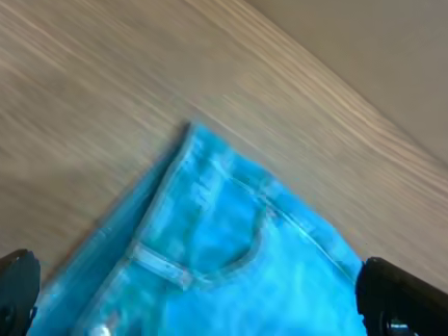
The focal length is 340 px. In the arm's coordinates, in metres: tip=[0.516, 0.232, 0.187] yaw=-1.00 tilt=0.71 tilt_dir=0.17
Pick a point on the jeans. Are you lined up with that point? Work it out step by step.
Jeans: pixel (220, 242)
Spot straight below the gripper: (123, 233)
Error right in the image ≈ 0.080 m
Error up in the image ≈ -0.007 m
Image right, in the arm's axes = (cos(yaw), sin(yaw)) = (cos(-1.00), sin(-1.00)) = (0.540, -0.841)
Image up, in the arm's axes = (-sin(yaw), cos(yaw)) = (0.841, 0.540)
Move = error right × image right + error up × image up = 0.080 × (0.540, -0.841) + (-0.007) × (0.841, 0.540) = (0.037, -0.071) m
Goal = tip + move = (0.516, 0.232) + (0.037, -0.071) = (0.553, 0.161) m
Distance to move = √(0.037² + (-0.071)²) = 0.080 m
Lined up (within 0.02 m)? 0.080 ≥ 0.02, so no
